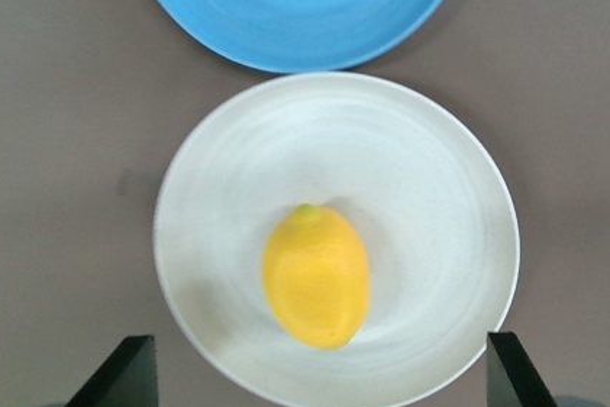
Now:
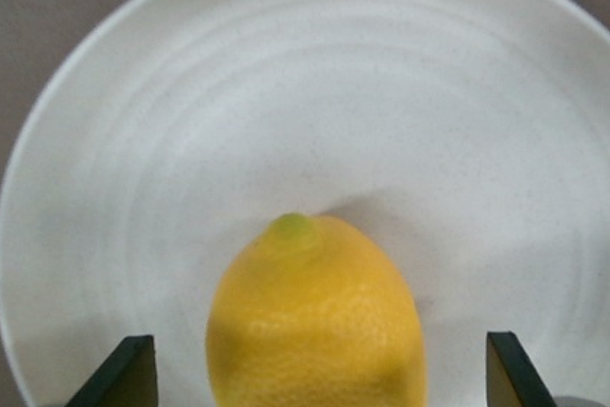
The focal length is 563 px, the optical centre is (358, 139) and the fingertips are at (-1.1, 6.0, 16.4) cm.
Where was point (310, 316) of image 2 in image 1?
[311, 251]
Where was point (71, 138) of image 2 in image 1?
[196, 159]
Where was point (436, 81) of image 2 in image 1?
[386, 139]
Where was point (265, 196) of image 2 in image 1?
[293, 193]
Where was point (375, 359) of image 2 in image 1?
[342, 273]
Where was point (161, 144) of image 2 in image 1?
[240, 163]
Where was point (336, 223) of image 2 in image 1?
[328, 210]
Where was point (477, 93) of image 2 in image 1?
[407, 146]
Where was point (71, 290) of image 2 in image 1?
[188, 238]
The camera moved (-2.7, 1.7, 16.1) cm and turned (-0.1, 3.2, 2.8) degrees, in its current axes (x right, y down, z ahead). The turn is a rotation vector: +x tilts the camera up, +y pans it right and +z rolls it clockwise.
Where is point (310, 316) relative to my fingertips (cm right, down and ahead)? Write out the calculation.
Match in image 1: (311, 251)
Lens distortion: small
Without the rotation = (311, 251) rotated by (0.1, -3.2, -2.8) degrees = (285, 254)
Shift in y = 254 - 316 = -62 px
Pixels from centre = 254 - 139 = 115 px
Depth = (focal length * move down - pixels from centre * move ahead) / shift = (563 * 1.7 - 115 * 16.1) / (-62) = (957.1 - 1851.5) / (-62) = -894.4 / (-62) = 14.4 cm
Right of the camera = (x - centre x) * depth / focal length = (310 - 358) * 14.4 / 563 = -1.2 cm
Down from the camera = (y - centre y) * depth / focal length = (316 - 139) * 14.4 / 563 = 4.5 cm
From the fingertips = (right, down, depth) - fingertips = (-1.2, 4.5, 14.4) - (-1.1, 6.0, 16.4) = (-0.1, -1.5, -2.0) cm
Would the fingertips close on that exact spot? maybe
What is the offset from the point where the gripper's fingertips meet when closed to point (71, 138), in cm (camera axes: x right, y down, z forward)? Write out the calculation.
Match in image 1: (196, 159)
Lens distortion: small
Without the rotation = (196, 159) rotated by (0.1, -3.2, -2.8) degrees = (163, 167)
Shift in x = 163 - 71 = 92 px
Pixels from centre = 163 - 358 = -195 px
Depth = (focal length * move right - pixels from centre * move ahead) / shift = (563 * (-2.7) - (-195) * 16.1) / 92 = (-1520.1 - (-3139.5)) / 92 = 1619.4 / 92 = 17.6 cm
Right of the camera = (x - centre x) * depth / focal length = (71 - 358) * 17.6 / 563 = -9.0 cm
Down from the camera = (y - centre y) * depth / focal length = (138 - 139) * 17.6 / 563 = 0.0 cm
From the fingertips = (right, down, depth) - fingertips = (-9.0, 0.0, 17.6) - (-1.1, 6.0, 16.4) = (-7.9, -6.0, 1.2) cm
Would the fingertips close on that exact spot? no
